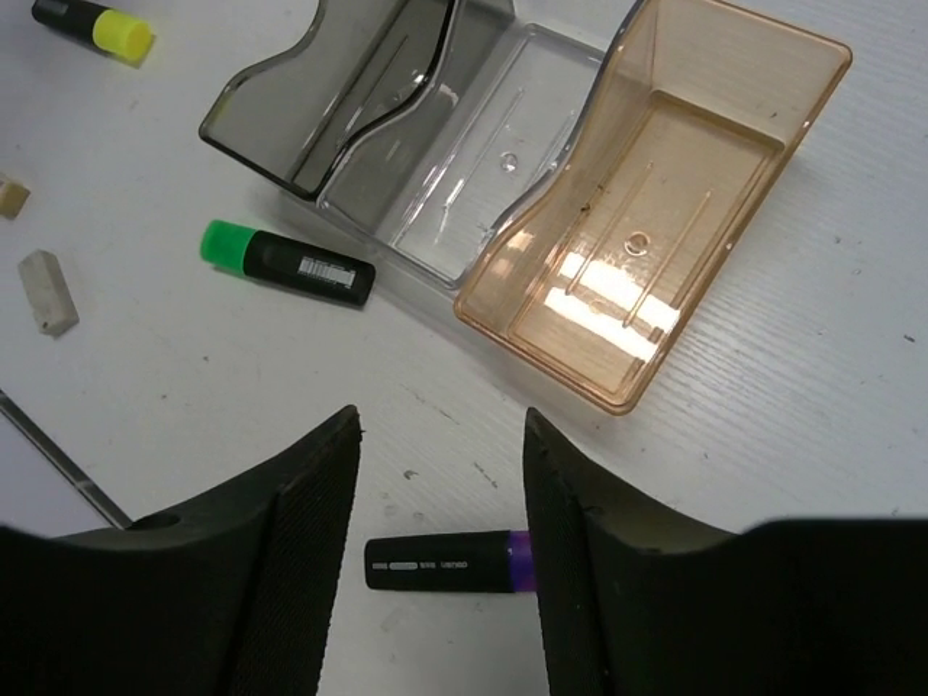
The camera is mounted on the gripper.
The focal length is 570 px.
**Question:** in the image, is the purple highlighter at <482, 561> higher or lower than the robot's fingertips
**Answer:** The purple highlighter at <482, 561> is lower in the image.

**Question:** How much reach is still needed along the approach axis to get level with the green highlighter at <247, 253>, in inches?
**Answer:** Estimated 6.3 in.

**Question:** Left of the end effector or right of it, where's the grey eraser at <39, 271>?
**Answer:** Hmm, left.

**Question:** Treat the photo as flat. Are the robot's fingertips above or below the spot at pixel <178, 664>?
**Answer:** In the photo, the robot's fingertips are above the spot at pixel <178, 664>.

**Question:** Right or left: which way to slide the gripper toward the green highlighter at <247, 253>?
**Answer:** The answer is left.

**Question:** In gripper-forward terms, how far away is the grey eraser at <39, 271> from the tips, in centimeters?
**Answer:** About 18.6 cm along the axis.

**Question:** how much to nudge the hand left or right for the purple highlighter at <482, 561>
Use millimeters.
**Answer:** Best guess: 14 mm to the right.

